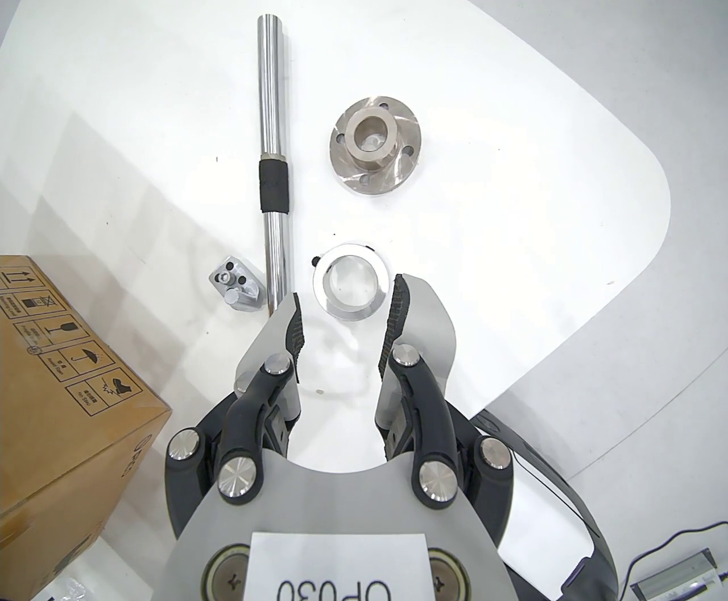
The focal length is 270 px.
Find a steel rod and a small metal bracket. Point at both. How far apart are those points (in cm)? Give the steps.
Steel rod: pixel (272, 171), depth ≈ 17.0 cm
Small metal bracket: pixel (236, 283), depth ≈ 19.3 cm
Gap in the image plane ≈ 7.7 cm
Depth gap = 19.3 − 17.0 = 2.3 cm
Straight-line distance = √(gap in the image plane² + depth gap²) = √(7.7² + 2.3²) = 8.0 cm
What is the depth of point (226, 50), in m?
0.19
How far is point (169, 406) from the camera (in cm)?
23.5
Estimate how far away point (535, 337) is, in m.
0.16
